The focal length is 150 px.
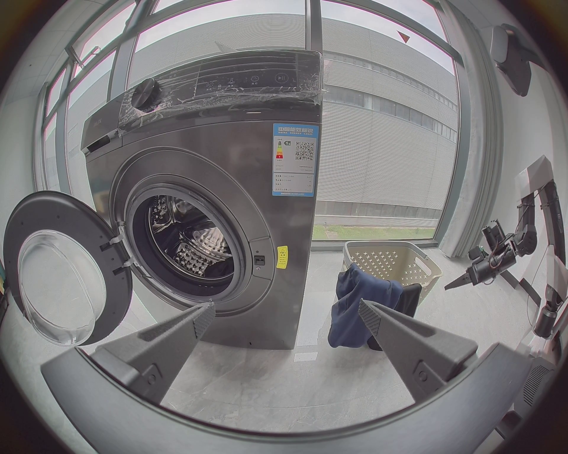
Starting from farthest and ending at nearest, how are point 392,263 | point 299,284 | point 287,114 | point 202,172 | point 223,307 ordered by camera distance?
point 392,263
point 223,307
point 299,284
point 202,172
point 287,114

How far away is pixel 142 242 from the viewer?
0.324 metres

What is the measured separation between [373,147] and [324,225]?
0.664 meters

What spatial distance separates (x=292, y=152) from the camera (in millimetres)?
211

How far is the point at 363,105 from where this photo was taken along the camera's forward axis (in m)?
0.767

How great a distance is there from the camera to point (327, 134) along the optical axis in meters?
0.863

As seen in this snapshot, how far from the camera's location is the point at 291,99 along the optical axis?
17.3 cm

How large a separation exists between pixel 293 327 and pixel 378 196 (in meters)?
1.081

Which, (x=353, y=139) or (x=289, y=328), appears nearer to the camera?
(x=289, y=328)

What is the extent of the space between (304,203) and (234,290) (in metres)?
0.263

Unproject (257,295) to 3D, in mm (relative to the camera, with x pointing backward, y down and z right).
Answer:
(-351, 167, -63)

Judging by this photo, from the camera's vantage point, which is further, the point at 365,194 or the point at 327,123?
the point at 365,194

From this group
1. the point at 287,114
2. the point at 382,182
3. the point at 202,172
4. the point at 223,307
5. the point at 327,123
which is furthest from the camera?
the point at 382,182

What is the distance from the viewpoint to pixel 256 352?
49.1 cm

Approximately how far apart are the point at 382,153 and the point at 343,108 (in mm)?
416

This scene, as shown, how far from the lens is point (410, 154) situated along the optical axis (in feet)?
2.940

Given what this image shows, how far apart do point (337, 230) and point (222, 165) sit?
108.2cm

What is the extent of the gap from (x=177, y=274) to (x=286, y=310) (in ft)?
1.136

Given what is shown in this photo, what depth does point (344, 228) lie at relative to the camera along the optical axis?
1.155m

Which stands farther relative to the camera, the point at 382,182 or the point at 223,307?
the point at 382,182

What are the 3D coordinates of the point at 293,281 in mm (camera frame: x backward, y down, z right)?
(-322, 119, 21)

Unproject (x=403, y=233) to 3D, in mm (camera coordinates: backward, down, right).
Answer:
(-1207, 64, 1123)

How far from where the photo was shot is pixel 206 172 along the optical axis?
0.750 feet
